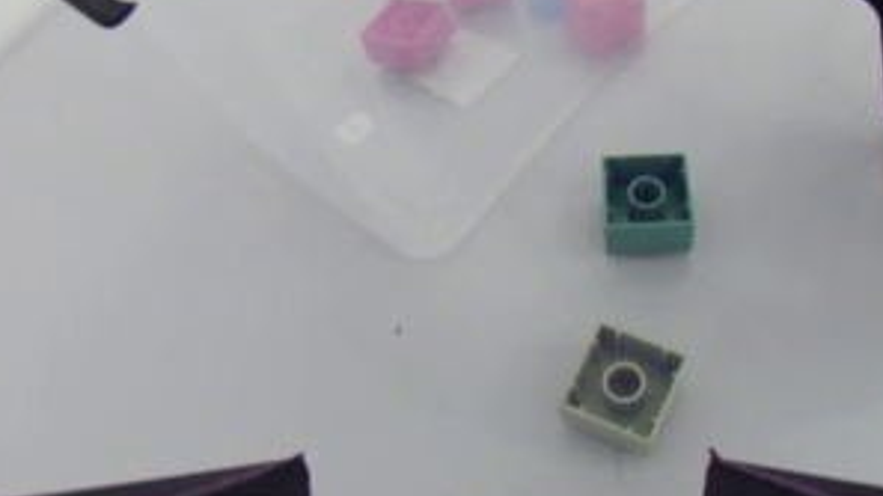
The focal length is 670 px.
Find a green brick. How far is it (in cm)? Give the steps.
Position in the image: (646, 182)
Edges: (605, 204), (691, 204)
Span in pixels = 691 - 605 = 86 px
True span: about 3.2 cm
Distance = focal length * true span / span in pixels = 670 * 3.2 / 86 = 24.9 cm
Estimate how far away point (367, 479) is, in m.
0.227
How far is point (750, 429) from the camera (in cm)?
21.2
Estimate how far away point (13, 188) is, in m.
0.345
